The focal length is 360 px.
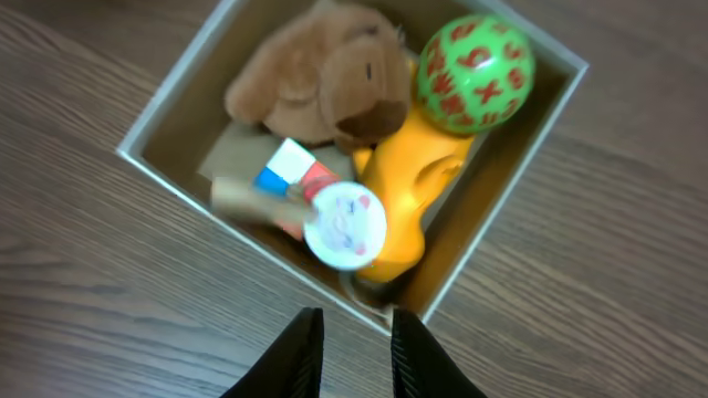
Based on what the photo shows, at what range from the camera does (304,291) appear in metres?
0.29

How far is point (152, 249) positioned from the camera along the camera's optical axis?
284 millimetres

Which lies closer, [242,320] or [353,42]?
[353,42]

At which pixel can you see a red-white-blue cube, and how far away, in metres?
(290, 171), 0.239 metres

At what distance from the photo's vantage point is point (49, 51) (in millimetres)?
285

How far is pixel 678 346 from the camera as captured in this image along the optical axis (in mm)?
301

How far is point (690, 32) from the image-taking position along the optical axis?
0.31 metres

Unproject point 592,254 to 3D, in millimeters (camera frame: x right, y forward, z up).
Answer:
(204, 300, -48)

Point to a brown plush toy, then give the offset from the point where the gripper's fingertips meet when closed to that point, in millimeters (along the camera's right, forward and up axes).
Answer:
[322, 77], offset (-16, 109, 103)

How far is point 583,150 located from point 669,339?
0.577 ft

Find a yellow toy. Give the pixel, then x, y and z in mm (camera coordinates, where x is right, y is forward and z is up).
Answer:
(409,188), at (38, 234, 6)

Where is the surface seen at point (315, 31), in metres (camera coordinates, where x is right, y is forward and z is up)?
(-0.021, 0.212, 0.098)

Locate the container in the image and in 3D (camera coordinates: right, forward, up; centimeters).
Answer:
[177,100], at (-10.0, 20.7, 5.6)

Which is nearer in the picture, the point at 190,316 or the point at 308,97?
the point at 308,97

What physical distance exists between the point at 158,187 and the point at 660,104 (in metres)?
0.43

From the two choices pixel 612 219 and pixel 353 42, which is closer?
pixel 353 42

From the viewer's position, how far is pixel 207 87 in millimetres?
227

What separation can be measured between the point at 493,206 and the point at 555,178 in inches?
5.55

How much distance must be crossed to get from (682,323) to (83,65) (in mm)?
540

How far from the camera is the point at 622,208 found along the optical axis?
0.30 meters

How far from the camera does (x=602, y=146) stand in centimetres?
30.3
